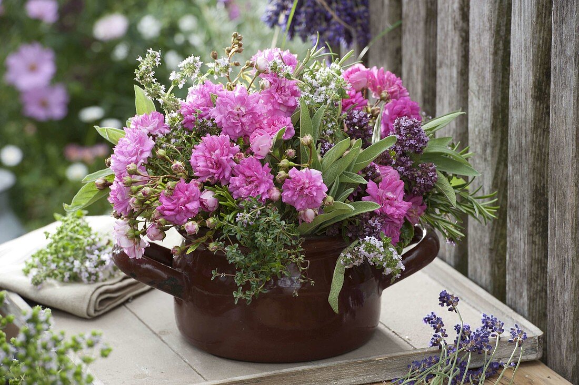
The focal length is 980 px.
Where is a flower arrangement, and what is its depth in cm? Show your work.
Pixel: (282, 165)
Edges: (91, 174), (476, 174)
Apparent size = 476 − 91 = 385 px
Actual size ≈ 34.8 cm
Distance = focal length × actual size ÷ apparent size = 980 × 34.8 ÷ 385 = 88.6 cm
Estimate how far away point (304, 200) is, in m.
0.844
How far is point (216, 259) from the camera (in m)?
0.898
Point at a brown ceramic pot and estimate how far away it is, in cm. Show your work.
Pixel: (275, 306)
Edges: (115, 263), (426, 265)
Apparent size = √((426 − 115)² + (265 − 263)²) = 311 px
Actual size ≈ 29.0 cm
Distance = focal length × actual size ÷ apparent size = 980 × 29.0 ÷ 311 = 91.4 cm
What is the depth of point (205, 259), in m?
0.905
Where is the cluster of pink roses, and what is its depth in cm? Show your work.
Pixel: (381, 92)
Edges: (343, 71), (420, 120)
Apparent size = √((420 − 343)² + (120 − 71)²) = 91 px
Actual size ≈ 9.1 cm
Distance = focal length × actual size ÷ apparent size = 980 × 9.1 ÷ 91 = 98.0 cm
